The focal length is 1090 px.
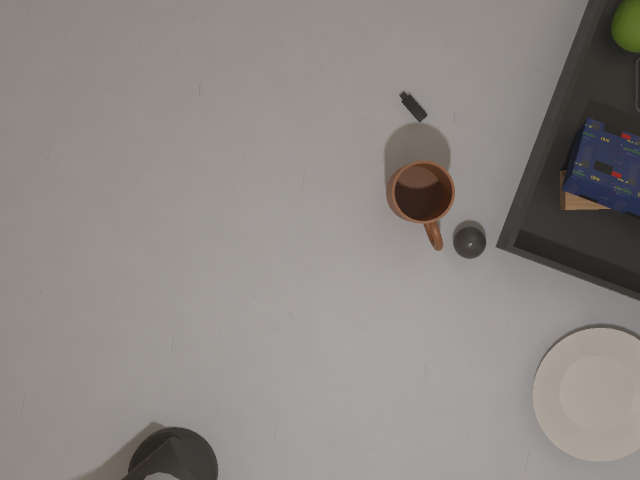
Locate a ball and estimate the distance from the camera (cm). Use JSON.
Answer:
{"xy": [469, 242], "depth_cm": 130.0}

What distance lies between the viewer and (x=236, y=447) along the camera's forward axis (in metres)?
1.35

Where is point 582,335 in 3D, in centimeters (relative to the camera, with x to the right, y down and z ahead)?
(31.9, 11.6, 132.5)

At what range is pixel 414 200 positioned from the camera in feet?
4.38

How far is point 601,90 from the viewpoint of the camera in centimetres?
133.0

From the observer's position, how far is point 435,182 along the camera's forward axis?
1.33m

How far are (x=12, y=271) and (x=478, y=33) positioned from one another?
0.64 metres

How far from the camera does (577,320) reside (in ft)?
4.41

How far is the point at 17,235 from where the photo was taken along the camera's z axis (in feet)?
4.40

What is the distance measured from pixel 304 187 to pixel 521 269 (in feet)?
0.94

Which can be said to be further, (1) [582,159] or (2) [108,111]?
(2) [108,111]

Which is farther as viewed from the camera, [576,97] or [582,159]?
[576,97]

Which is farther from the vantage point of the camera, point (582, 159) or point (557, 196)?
point (557, 196)

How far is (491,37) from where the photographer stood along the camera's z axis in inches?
52.40

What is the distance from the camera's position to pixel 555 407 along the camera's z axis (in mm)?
1339

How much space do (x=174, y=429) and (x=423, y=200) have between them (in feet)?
1.35

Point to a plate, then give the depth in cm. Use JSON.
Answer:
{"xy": [591, 394], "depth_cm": 134.2}

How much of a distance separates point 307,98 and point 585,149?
0.34 metres

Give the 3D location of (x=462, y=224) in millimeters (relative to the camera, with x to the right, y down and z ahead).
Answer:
(175, -19, 1339)
